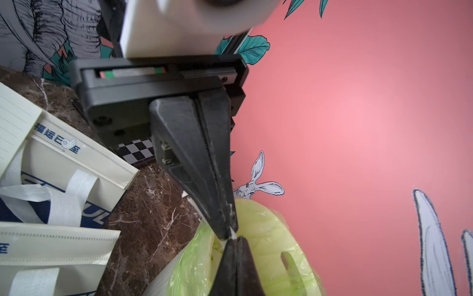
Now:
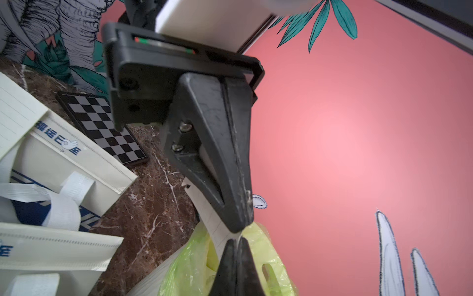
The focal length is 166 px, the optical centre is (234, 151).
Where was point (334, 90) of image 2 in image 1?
[353, 55]
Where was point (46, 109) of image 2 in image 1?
[41, 111]
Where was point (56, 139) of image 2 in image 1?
[56, 139]
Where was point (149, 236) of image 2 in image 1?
[169, 228]
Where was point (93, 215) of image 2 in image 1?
[103, 210]
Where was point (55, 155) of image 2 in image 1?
[57, 155]
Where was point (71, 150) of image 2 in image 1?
[71, 149]
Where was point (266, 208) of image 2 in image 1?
[284, 194]
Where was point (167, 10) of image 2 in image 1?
moved
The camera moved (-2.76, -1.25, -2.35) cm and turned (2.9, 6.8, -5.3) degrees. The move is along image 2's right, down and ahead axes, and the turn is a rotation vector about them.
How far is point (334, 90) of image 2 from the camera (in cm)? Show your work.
In image 1: (353, 55)
Lens distortion: small, but non-square pixels can throw off triangulation
Depth by eye ≈ 56.0 cm
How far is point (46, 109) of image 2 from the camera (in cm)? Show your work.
In image 1: (41, 111)
Lens distortion: small
With the camera's turn undone = (41, 111) rotated by (-2.9, -6.8, 5.3) degrees = (-4, 93)
Parallax in x = -4 - 46 = -50 px
Pixels from centre = -4 - 234 = -238 px
Depth = (focal length × move right - pixels from centre × move ahead) / parallax = (166 × (-2.76) - (-238) × (-2.35)) / (-50) = (-458.16 - 559.3) / (-50) = -1017.46 / (-50) = 20.3 cm
